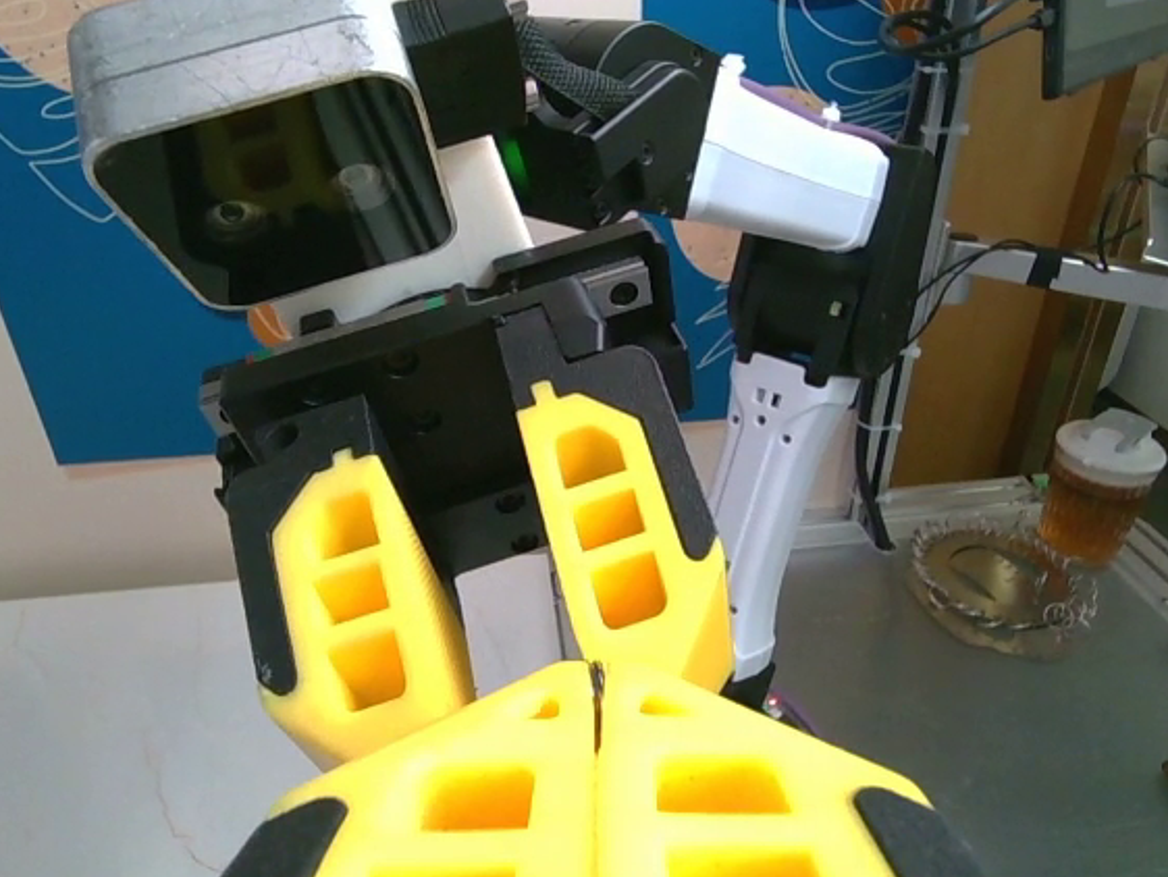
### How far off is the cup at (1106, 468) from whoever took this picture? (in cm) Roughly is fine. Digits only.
74

